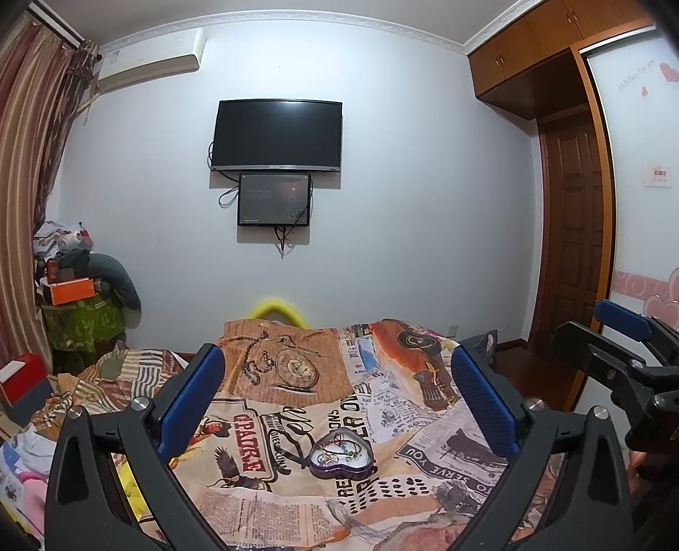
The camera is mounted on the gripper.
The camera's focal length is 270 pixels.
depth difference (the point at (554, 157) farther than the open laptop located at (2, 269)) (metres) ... Not in view.
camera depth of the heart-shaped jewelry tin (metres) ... 0.36
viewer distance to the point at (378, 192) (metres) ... 1.58
